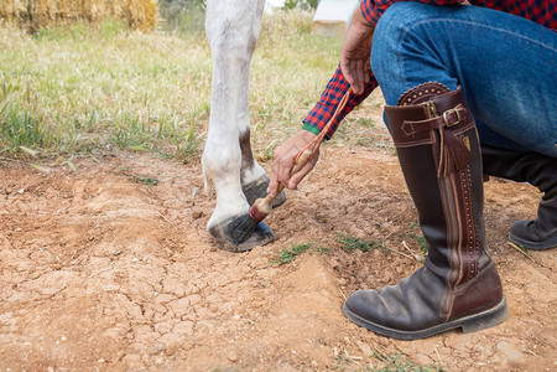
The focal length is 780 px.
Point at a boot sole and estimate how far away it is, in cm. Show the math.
Location: (438, 329)
Endpoints: (349, 319), (505, 319)
Apparent size = 505 - 349 = 156 px
True size: about 29.2 cm
Distance from the camera = focal length * true size / apparent size = 780 * 29.2 / 156 = 146.0 cm
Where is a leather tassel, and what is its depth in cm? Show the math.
Location: (452, 154)
Endpoints: (449, 130), (452, 171)
Apparent size = sqrt((452 - 449)^2 + (171 - 130)^2) = 41 px
True size: about 7.2 cm
Distance from the camera = focal length * true size / apparent size = 780 * 7.2 / 41 = 137.0 cm
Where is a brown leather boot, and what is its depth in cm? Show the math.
Location: (442, 225)
Endpoints: (435, 334), (442, 86)
Apparent size = sqrt((442 - 435)^2 + (334 - 86)^2) = 248 px
True size: about 44.9 cm
Distance from the camera = focal length * true size / apparent size = 780 * 44.9 / 248 = 141.2 cm
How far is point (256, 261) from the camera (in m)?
1.69
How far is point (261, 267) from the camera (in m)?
1.67
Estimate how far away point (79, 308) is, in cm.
147.5
